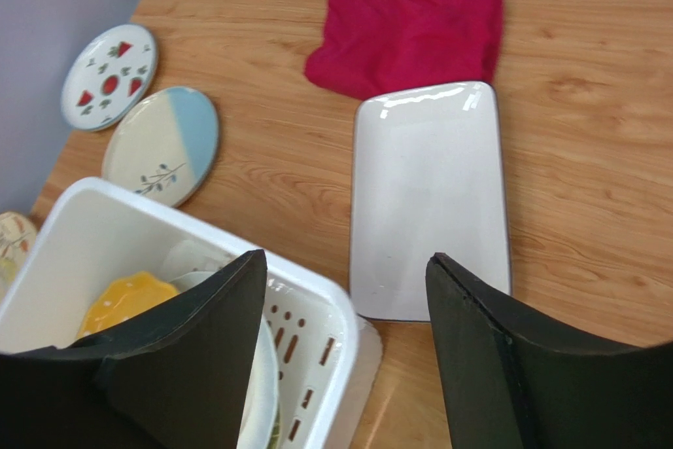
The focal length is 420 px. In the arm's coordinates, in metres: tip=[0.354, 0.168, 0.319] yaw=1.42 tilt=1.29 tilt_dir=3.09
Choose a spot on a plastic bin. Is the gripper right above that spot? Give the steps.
Plastic bin: pixel (112, 233)
Going straight down, the gripper lands at: (448, 339)
Gap right in the picture ≈ -0.332 m
Gap up in the picture ≈ 0.111 m
Picture right, in the arm's axes = (cos(yaw), sin(yaw)) = (cos(1.42), sin(1.42)) = (0.150, 0.989)
Picture up, in the arm's axes = (-sin(yaw), cos(yaw)) = (-0.989, 0.150)
Move = gap right × picture right + gap up × picture up = -0.332 × (0.150, 0.989) + 0.111 × (-0.989, 0.150) = (-0.160, -0.312) m
Goal = tip + move = (0.354, 0.168) + (-0.160, -0.312) = (0.194, -0.144) m
Length of the move = √((-0.160)² + (-0.312)²) = 0.351 m
Lined up (within 0.02 m)? 0.351 ≥ 0.02, so no
